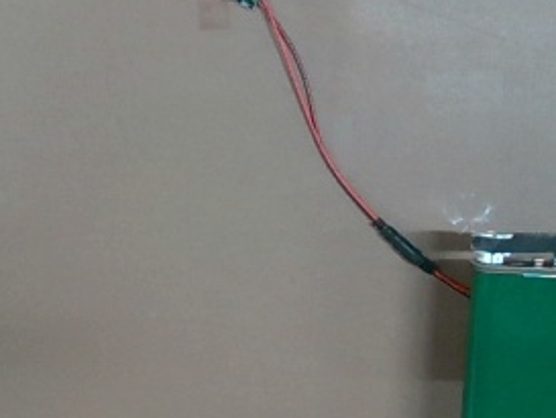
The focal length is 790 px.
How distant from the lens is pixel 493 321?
0.568 meters

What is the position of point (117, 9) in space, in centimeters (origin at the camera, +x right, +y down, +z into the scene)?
(-12.0, -14.9, 57.4)

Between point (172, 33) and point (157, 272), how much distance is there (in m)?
0.181

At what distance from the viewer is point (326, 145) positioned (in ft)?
1.989

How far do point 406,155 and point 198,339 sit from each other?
0.213 metres

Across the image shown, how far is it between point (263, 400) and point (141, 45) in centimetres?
28.9

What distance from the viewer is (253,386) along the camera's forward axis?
0.623m

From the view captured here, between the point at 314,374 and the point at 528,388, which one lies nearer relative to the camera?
the point at 528,388

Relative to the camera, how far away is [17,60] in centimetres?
57.0

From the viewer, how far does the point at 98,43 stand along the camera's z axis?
1.889 feet

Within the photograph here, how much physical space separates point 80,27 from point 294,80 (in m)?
0.165

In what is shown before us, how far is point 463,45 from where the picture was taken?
0.609m

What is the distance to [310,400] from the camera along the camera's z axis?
0.629 metres

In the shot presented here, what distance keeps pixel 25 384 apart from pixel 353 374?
0.838ft

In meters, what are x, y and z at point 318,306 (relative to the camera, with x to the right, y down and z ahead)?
(0.030, 0.075, 0.621)

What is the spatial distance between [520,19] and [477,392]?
277 millimetres

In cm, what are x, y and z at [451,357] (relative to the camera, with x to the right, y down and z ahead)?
(13.3, 11.6, 63.9)

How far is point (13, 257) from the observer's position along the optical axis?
588mm

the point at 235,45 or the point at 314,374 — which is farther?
the point at 314,374

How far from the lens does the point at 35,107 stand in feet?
1.889
